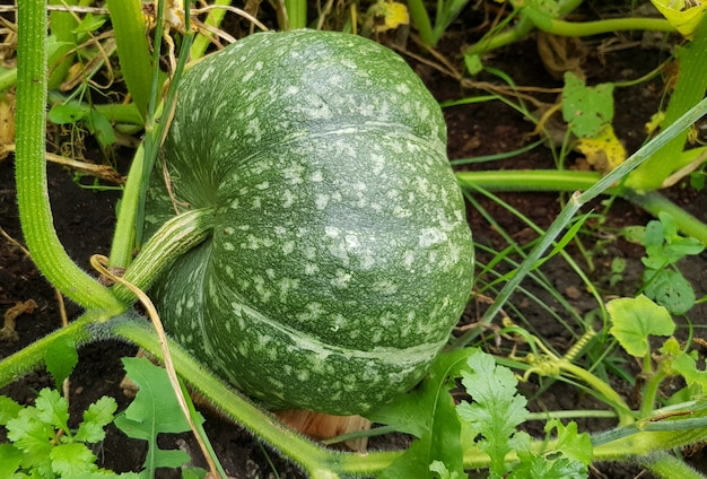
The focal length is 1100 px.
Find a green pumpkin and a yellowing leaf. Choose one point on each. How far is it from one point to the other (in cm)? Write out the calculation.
Green pumpkin: pixel (313, 220), depth ≈ 66.9 cm
Yellowing leaf: pixel (602, 150), depth ≈ 91.6 cm
Difference in the image plane ≈ 24.1 cm
Depth difference = 91.6 − 66.9 = 24.7 cm
Total distance = √(difference in the image plane² + depth difference²) = √(24.1² + 24.7²) = 34.5 cm
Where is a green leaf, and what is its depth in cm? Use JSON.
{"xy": [154, 412], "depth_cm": 62.2}
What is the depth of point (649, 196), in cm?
90.9
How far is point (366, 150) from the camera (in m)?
0.681
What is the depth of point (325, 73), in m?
0.693
